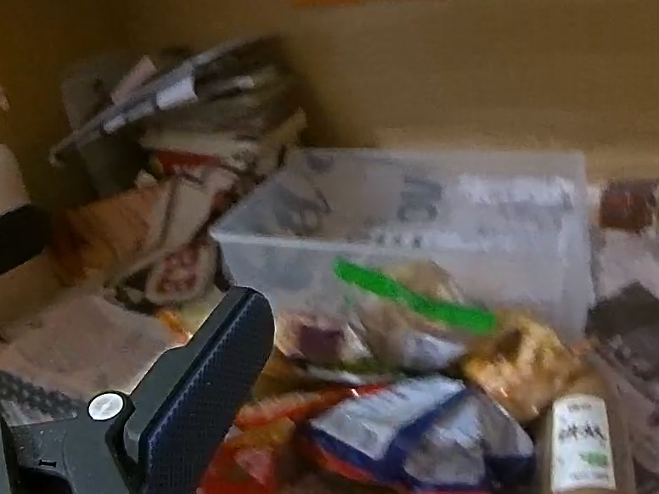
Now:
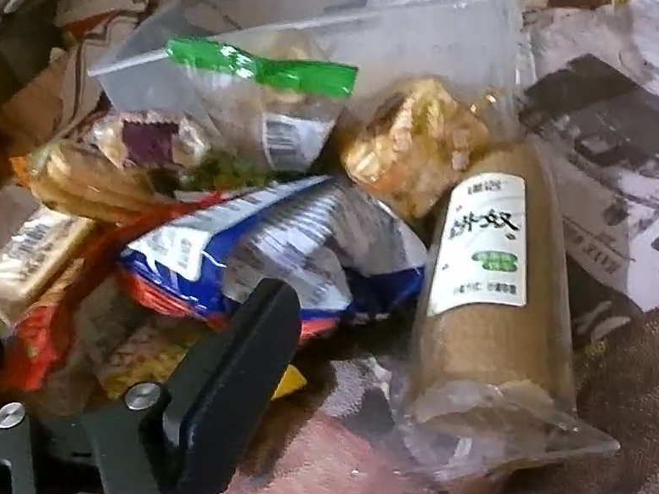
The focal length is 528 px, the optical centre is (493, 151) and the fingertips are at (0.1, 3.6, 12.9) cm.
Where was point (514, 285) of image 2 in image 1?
[607, 475]
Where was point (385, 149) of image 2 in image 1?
[512, 374]
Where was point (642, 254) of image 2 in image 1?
out of view
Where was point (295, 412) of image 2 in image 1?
out of view
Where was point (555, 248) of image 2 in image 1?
[624, 447]
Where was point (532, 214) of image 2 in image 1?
[612, 427]
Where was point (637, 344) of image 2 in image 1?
out of view
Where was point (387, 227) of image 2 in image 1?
[506, 425]
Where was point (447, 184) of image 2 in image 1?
[549, 399]
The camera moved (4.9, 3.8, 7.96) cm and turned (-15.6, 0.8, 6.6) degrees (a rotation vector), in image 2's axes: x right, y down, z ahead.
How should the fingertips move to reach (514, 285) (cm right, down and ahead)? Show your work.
Match in image 1: (607, 475)
Lens distortion: too large to triangulate
Depth by eye: about 12.7 cm
Right of the camera = (x - centre x) * depth / focal length = (514 - 493) * 12.7 / 528 = 0.5 cm
Down from the camera = (y - centre y) * depth / focal length = (285 - 151) * 12.7 / 528 = 3.2 cm
Offset = (right, down, depth) - fingertips = (0.5, 3.2, 12.7) - (0.1, 3.6, 12.9) = (0.4, -0.4, -0.2) cm
If I closed now, would that point be between the fingertips? yes
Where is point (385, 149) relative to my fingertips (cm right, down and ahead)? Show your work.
Match in image 1: (512, 374)
Lens distortion: significant, but it mostly cancels in the depth
Without the rotation = (512, 374) rotated by (15.6, -0.8, -6.6) degrees = (519, 216)
Disparity in x = 519 - 385 = 134 px
Pixels from centre = 519 - 493 = 26 px
Depth = (focal length * move right - pixels from centre * move ahead) / disparity = (528 * 4.9 - 26 * 7.96) / 134 = (2587.2 - 206.96) / 134 = 2380.24 / 134 = 17.8 cm
Right of the camera = (x - centre x) * depth / focal length = (385 - 493) * 17.8 / 528 = -3.6 cm
Down from the camera = (y - centre y) * depth / focal length = (149 - 151) * 17.8 / 528 = -0.1 cm
Offset = (right, down, depth) - fingertips = (-3.6, -0.1, 17.8) - (0.1, 3.6, 12.9) = (-3.7, -3.7, 4.9) cm
If I closed now, would that point be between the fingertips? no
